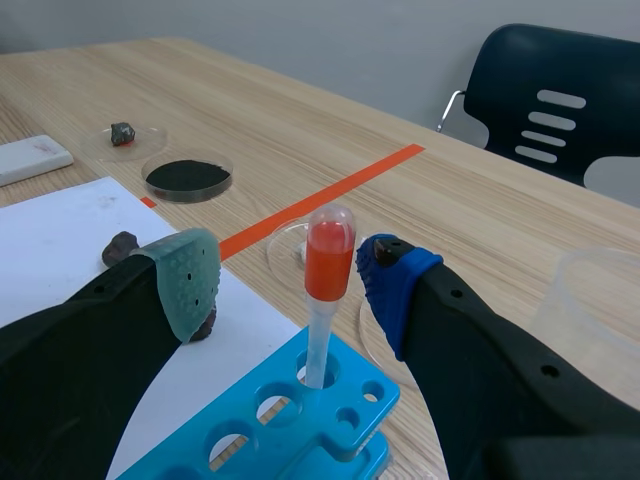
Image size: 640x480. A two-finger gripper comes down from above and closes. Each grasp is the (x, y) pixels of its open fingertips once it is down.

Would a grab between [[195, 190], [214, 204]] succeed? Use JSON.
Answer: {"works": true}

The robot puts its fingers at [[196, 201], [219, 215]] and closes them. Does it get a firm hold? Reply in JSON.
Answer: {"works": false, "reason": "finger_hits_object"}

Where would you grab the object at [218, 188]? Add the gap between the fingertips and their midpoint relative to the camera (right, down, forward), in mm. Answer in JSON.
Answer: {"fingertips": [[197, 185], [200, 214]], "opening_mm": 51, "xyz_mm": [-120, -37, 368]}

